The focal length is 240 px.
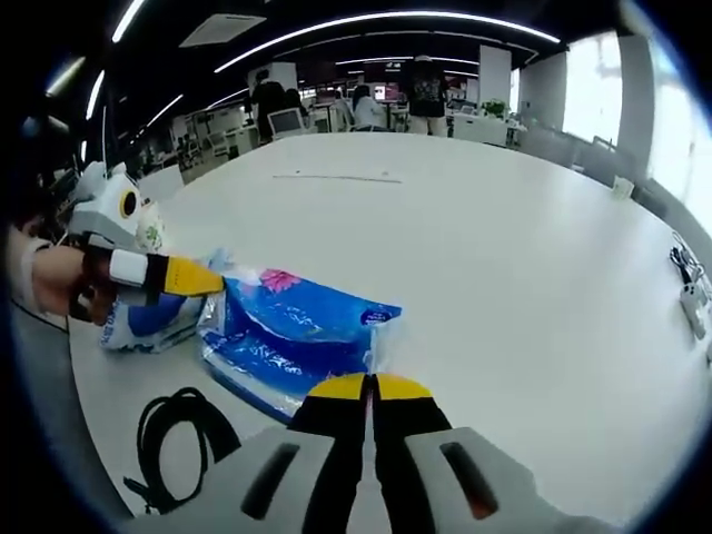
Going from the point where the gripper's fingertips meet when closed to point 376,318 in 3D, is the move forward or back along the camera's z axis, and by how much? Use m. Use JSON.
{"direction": "forward", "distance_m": 0.026}

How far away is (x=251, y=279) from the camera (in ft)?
0.55

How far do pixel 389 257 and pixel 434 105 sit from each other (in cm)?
254.5

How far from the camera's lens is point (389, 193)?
0.35 m

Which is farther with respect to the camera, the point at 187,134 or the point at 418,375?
the point at 187,134

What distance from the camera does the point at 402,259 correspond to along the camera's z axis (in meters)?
0.23

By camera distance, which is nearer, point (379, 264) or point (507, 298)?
point (507, 298)

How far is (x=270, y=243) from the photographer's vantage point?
26.5 cm

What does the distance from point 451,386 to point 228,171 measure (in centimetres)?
78.8

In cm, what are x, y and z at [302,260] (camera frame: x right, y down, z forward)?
(-6.5, -1.1, 23.6)

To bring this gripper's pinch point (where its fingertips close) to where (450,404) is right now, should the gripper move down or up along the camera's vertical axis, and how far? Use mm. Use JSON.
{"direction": "down", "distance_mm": 27}

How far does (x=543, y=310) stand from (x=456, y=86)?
5.44m

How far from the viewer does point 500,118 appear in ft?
7.55

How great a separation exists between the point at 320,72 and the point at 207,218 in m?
3.76

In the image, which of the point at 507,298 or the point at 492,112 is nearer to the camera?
the point at 507,298

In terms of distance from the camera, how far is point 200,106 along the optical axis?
3264 millimetres

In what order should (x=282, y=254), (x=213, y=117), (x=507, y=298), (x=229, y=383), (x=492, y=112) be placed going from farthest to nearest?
(x=213, y=117) > (x=492, y=112) > (x=282, y=254) > (x=507, y=298) > (x=229, y=383)

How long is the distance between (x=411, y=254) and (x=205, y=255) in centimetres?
26.0

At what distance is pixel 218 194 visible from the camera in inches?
17.48

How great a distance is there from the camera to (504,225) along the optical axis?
273 mm

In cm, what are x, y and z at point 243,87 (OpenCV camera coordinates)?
(-279.4, -419.3, 356.5)

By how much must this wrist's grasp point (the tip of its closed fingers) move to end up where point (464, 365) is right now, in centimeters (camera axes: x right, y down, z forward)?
(5.6, 0.9, 1.4)

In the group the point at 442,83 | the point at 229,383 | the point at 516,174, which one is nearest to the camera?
the point at 229,383

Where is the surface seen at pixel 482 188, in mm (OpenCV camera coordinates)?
(209, -148, 367)

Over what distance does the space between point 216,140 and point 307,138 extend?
4.08m

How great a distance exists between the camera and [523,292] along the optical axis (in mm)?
185

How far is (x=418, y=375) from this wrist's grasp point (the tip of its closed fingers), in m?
0.03
